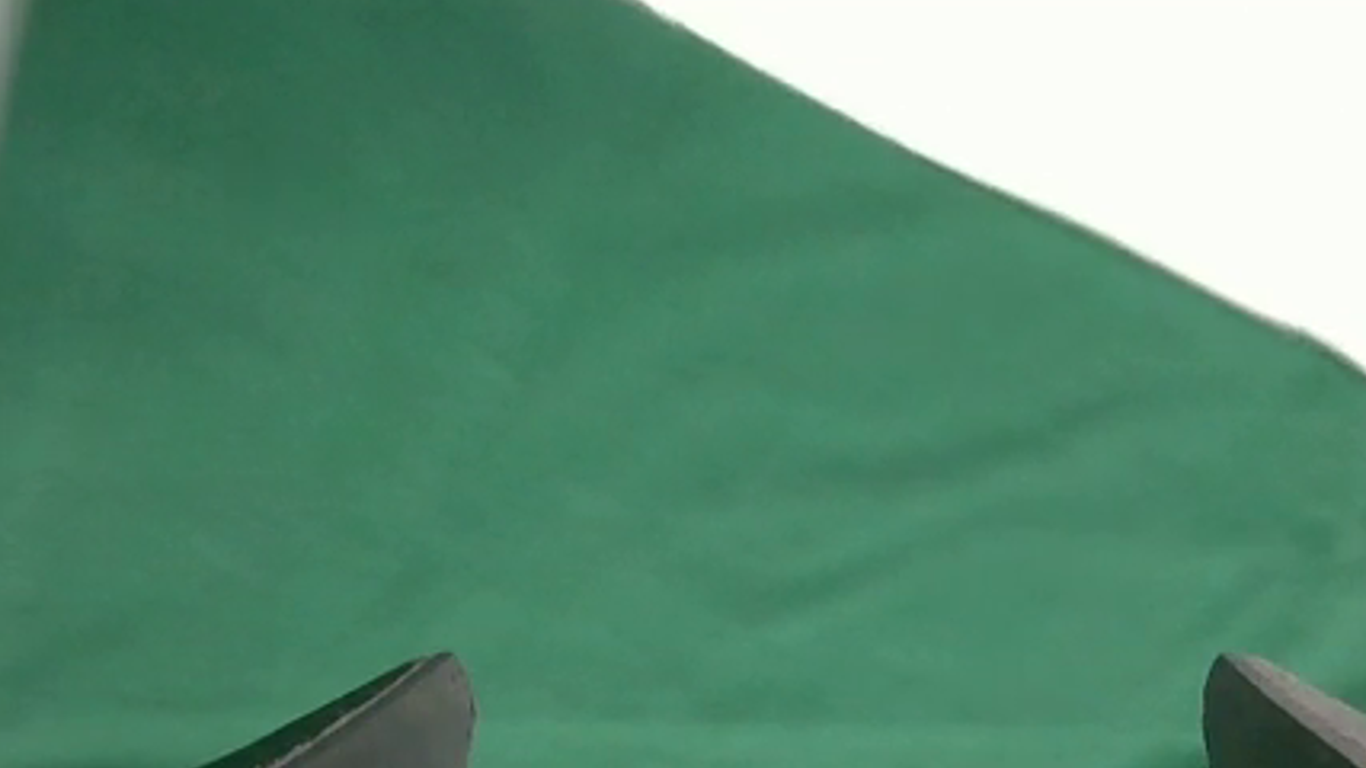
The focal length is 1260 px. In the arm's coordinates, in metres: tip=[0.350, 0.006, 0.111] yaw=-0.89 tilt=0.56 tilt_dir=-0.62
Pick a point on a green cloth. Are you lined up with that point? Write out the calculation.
Green cloth: at (414, 308)
Where the gripper would land: (542, 312)
Offset right in the image ~ -0.020 m
Offset up in the image ~ 0.006 m
Image right, in the arm's axes = (cos(yaw), sin(yaw)) = (cos(-0.89), sin(-0.89)) = (0.629, -0.777)
Image up, in the arm's axes = (-sin(yaw), cos(yaw)) = (0.777, 0.629)
Move = offset right * image right + offset up * image up = -0.020 * (0.629, -0.777) + 0.006 * (0.777, 0.629) = (-0.008, 0.019) m
Goal = tip + move = (0.350, 0.006) + (-0.008, 0.019) = (0.342, 0.025) m
Length of the move = sqrt((-0.008)**2 + 0.019**2) = 0.021 m
Lined up (within 0.02 m)? 0.021 >= 0.02, so no
